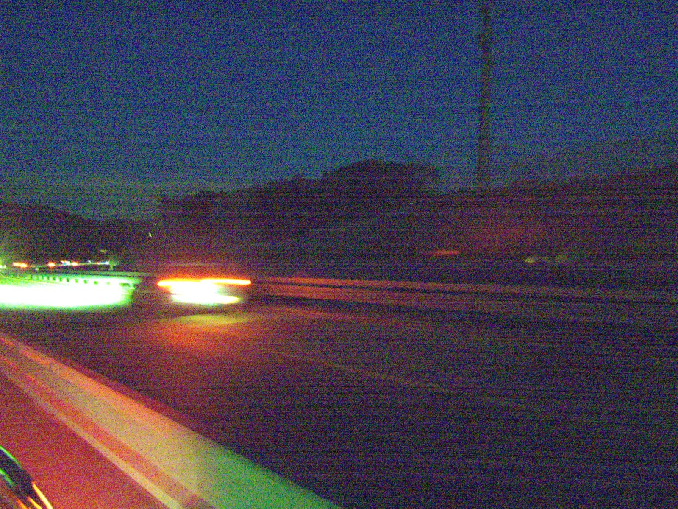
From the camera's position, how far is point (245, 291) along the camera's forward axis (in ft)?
31.1

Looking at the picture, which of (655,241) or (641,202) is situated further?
(641,202)

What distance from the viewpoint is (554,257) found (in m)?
61.6

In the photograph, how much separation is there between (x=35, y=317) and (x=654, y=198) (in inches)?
3115

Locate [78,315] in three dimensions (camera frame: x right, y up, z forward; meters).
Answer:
(-7.29, -1.65, 11.86)

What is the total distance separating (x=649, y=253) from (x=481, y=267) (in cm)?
2181

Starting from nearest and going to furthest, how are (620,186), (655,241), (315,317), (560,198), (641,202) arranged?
(315,317), (655,241), (641,202), (620,186), (560,198)

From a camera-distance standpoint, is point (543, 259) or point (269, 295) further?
point (543, 259)

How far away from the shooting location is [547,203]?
7714cm

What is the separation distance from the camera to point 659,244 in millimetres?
57080

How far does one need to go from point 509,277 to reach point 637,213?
2262 centimetres

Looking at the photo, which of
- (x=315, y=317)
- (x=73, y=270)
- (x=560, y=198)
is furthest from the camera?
(x=560, y=198)

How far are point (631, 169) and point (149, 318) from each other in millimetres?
87121

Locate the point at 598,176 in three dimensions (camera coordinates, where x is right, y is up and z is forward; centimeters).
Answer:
(4702, 1375, 7620)

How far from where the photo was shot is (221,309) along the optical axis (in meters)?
9.10

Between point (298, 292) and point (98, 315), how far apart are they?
5507mm

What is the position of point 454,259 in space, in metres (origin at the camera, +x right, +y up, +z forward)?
(19.94, -0.80, 73.21)

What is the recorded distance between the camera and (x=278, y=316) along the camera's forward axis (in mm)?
11135

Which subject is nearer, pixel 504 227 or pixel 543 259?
pixel 543 259

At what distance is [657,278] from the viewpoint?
50.6m

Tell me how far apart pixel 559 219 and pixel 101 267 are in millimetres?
69404

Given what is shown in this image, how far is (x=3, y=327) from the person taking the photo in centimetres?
982

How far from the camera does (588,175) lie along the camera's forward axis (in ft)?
260
